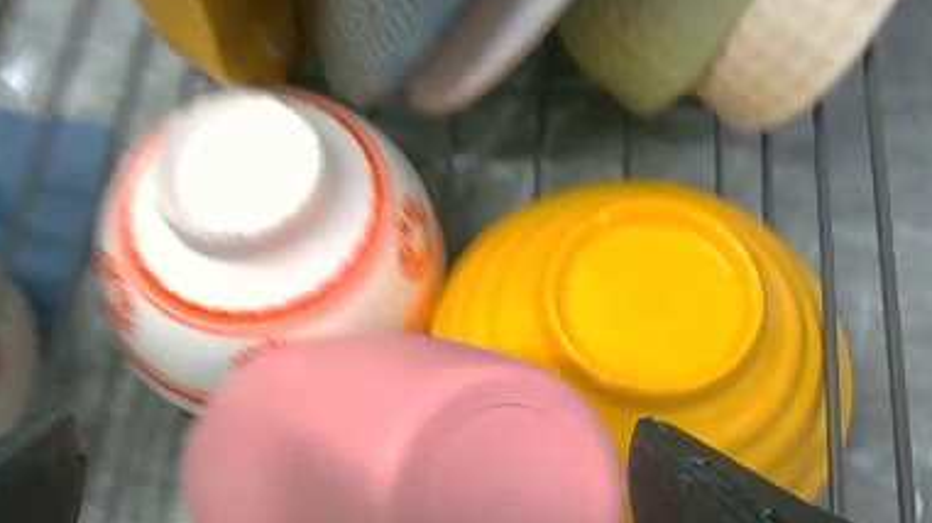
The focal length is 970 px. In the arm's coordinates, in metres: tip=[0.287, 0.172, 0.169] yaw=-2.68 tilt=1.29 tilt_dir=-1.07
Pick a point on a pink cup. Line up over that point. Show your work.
Pink cup: pixel (409, 494)
Where the gripper would land: (382, 502)
Offset right in the picture: about 0.005 m
Offset up in the picture: about 0.002 m
Picture right, in the arm's axes = (cos(yaw), sin(yaw)) = (cos(-2.68), sin(-2.68)) = (-0.895, -0.445)
Picture up, in the arm's axes = (-sin(yaw), cos(yaw)) = (0.445, -0.895)
Move = offset right * picture right + offset up * picture up = 0.005 * (-0.895, -0.445) + 0.002 * (0.445, -0.895) = (-0.004, -0.004) m
Goal = tip + move = (0.287, 0.172) + (-0.004, -0.004) = (0.283, 0.168) m
Distance to move = sqrt((-0.004)^2 + (-0.004)^2) = 0.006 m
Lined up to begin with (within 0.02 m)? 0.006 < 0.02, so yes
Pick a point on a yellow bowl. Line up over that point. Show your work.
Yellow bowl: pixel (649, 294)
Where the gripper would land: (382, 502)
Offset right in the picture: about 0.063 m
Offset up in the picture: about 0.067 m
Picture right, in the arm's axes = (cos(yaw), sin(yaw)) = (cos(-2.68), sin(-2.68)) = (-0.895, -0.445)
Picture up, in the arm's axes = (-sin(yaw), cos(yaw)) = (0.445, -0.895)
Move = offset right * picture right + offset up * picture up = 0.063 * (-0.895, -0.445) + 0.067 * (0.445, -0.895) = (-0.027, -0.088) m
Goal = tip + move = (0.287, 0.172) + (-0.027, -0.088) = (0.260, 0.084) m
Distance to move = sqrt((-0.027)^2 + (-0.088)^2) = 0.092 m
Lined up to begin with (within 0.02 m)? 0.092 >= 0.02, so no
